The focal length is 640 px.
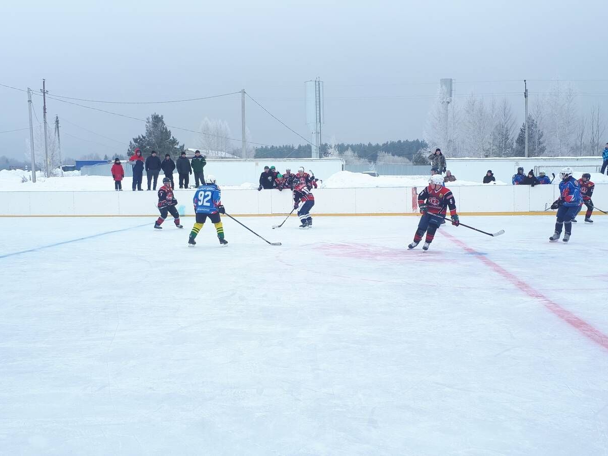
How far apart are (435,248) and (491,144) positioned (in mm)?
43792

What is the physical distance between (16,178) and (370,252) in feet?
105

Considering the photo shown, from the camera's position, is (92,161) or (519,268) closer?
(519,268)

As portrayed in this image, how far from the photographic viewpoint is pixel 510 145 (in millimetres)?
54261

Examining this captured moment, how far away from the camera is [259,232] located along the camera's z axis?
12.4 metres

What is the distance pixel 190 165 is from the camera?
18744 millimetres

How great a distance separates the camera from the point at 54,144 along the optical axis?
194 ft

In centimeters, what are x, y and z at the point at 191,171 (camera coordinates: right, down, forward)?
(-341, -173, 1941)

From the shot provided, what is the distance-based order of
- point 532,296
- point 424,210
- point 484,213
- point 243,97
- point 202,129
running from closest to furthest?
point 532,296
point 424,210
point 484,213
point 243,97
point 202,129

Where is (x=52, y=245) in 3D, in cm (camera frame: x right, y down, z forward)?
(-402, 29, 1015)

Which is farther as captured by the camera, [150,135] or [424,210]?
[150,135]

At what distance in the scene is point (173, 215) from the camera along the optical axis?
13.0 metres

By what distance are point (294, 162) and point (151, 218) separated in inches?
404

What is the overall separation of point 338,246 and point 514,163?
60.4 feet

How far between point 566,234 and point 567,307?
212 inches

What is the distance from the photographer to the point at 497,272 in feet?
23.4

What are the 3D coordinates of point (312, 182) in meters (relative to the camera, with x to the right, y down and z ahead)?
(0.20, -1.03, 14.57)

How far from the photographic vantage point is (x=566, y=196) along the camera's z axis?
10.0 meters

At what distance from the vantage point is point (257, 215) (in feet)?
57.3

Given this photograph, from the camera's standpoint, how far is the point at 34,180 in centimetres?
2796

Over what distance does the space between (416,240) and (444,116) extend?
41.8 meters

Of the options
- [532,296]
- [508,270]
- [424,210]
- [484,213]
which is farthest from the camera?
[484,213]

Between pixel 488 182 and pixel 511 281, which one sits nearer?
pixel 511 281
